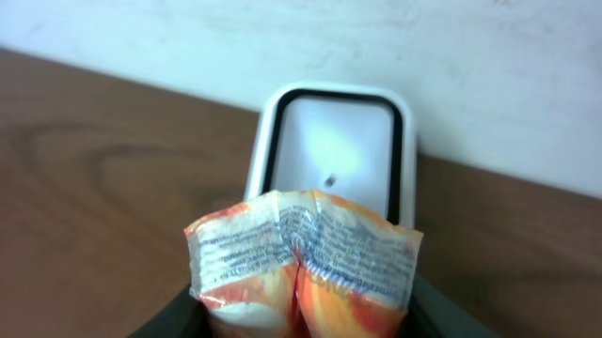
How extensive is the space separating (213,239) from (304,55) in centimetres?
19.1

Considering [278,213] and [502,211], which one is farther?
[502,211]

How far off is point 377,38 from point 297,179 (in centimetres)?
11.2

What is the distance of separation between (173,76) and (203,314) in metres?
0.285

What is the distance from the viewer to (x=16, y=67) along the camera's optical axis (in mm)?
342

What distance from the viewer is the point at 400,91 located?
0.737 ft

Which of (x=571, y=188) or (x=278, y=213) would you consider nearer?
(x=278, y=213)

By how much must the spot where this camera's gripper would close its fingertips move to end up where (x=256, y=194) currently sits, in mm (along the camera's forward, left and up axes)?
(62, 21, 21)

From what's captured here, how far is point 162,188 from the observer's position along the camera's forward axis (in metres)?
0.245

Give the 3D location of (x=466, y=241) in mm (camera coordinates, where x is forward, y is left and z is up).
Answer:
(216, -120, -53)

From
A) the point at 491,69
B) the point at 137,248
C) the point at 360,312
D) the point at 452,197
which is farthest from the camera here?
the point at 452,197

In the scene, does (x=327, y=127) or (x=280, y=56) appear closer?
(x=327, y=127)

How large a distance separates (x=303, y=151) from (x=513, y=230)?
17.4cm

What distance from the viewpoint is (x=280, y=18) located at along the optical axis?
0.698 feet

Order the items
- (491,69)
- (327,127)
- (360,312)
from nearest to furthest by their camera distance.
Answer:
(360,312)
(327,127)
(491,69)

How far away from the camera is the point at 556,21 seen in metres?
0.159

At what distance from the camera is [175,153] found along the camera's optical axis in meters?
0.266

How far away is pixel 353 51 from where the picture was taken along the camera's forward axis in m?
0.212

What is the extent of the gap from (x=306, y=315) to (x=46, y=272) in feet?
0.750

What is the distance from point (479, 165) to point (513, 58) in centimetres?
10.0

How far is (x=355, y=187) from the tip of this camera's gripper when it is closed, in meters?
0.073

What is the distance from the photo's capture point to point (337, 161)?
16.1cm

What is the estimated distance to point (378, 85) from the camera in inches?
8.94

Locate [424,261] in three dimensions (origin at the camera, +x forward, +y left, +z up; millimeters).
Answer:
(208, -87, -64)

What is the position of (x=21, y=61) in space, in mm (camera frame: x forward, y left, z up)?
(348, 319, 123)

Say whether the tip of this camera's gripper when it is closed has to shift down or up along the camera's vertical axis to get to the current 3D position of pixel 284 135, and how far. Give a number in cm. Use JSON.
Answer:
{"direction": "up", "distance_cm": 5.2}

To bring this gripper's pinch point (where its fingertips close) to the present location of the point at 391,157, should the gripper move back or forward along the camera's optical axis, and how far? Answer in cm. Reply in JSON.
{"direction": "forward", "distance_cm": 6.5}
